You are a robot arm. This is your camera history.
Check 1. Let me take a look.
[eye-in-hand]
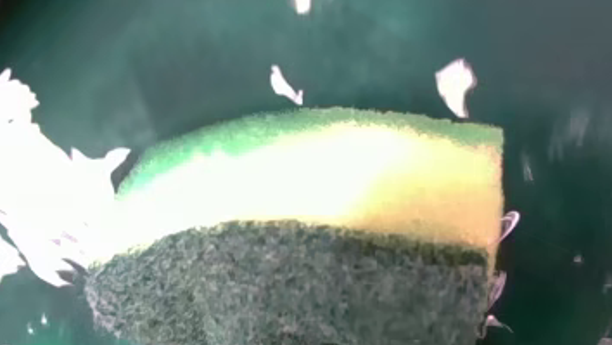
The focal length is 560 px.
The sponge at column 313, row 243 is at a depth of 0.072m.
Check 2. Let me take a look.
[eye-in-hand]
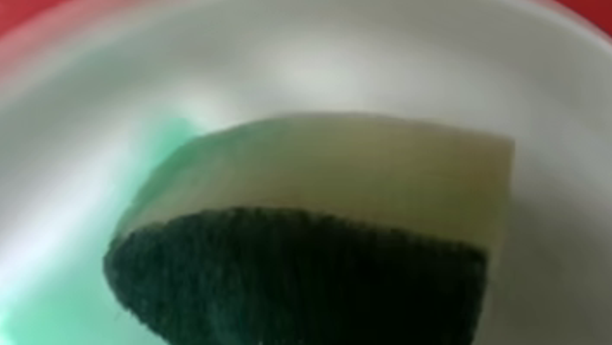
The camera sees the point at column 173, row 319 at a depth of 0.094m.
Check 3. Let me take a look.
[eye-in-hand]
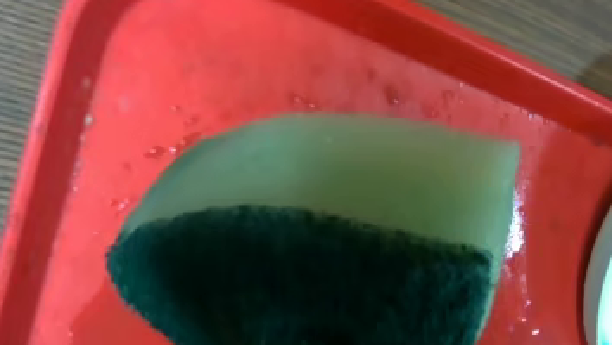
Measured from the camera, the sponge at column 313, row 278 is 0.070m away.
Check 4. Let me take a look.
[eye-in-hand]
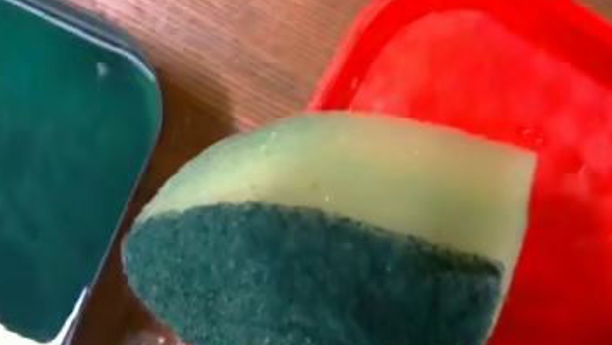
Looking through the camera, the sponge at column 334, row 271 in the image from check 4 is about 0.074m away.
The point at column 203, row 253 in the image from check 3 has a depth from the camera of 0.074m.
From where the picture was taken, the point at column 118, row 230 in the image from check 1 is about 0.088m away.
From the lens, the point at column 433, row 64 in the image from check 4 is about 0.204m away.
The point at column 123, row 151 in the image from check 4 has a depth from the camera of 0.206m.
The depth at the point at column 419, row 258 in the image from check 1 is 0.070m.
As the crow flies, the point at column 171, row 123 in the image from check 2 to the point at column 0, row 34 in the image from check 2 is 0.031m.
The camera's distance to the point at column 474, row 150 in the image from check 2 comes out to 0.115m.
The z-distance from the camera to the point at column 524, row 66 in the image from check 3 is 0.218m.
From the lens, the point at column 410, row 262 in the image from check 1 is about 0.070m away.
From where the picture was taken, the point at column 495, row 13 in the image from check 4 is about 0.201m away.
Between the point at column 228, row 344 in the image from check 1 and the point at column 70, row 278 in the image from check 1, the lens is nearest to the point at column 228, row 344 in the image from check 1.
